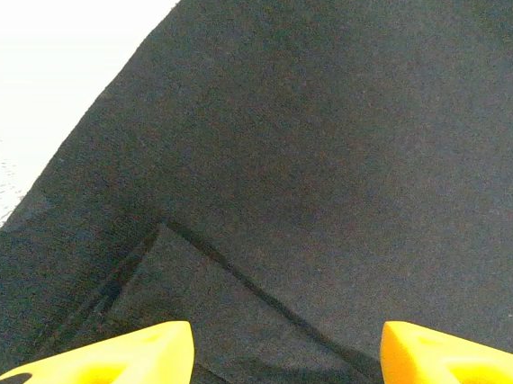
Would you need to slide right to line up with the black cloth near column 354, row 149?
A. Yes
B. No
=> A
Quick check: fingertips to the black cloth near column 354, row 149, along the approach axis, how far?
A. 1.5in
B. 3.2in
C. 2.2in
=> C
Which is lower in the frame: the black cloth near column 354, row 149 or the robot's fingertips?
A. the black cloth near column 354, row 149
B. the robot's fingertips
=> B
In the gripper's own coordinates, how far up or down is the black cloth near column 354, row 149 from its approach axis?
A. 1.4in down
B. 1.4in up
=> B
